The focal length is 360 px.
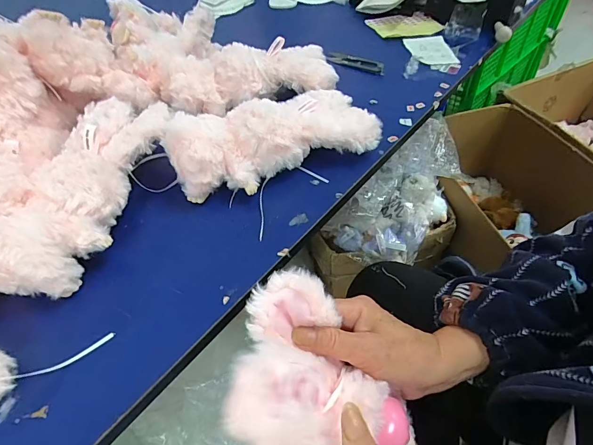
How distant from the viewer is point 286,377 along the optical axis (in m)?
0.208

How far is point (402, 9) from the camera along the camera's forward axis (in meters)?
0.666

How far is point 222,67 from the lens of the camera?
454mm

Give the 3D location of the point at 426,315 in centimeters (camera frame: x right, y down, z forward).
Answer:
(15.8, 11.2, 42.5)

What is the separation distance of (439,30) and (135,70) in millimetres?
504

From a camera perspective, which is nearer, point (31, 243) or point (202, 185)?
point (31, 243)

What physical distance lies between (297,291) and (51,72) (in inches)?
14.34

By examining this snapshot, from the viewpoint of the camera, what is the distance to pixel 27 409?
27.7cm

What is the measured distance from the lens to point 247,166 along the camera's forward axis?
1.251 feet

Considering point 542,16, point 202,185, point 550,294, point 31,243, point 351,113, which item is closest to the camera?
point 550,294

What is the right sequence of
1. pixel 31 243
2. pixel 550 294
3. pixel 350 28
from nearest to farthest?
pixel 550 294
pixel 31 243
pixel 350 28

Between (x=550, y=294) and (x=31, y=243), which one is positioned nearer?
(x=550, y=294)

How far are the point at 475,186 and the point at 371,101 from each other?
650mm

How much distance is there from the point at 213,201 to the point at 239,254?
0.252 feet

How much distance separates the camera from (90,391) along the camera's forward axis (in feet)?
0.938

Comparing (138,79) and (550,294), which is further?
(138,79)

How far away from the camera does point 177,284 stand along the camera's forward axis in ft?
1.105

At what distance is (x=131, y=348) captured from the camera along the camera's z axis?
305 millimetres

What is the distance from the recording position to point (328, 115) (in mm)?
413

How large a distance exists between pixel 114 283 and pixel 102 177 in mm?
103

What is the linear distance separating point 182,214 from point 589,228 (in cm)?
38.3

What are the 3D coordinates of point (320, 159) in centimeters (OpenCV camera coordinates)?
(2.8, -7.3, 41.2)

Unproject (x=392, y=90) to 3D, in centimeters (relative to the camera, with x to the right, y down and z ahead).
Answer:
(13.7, -18.8, 50.4)
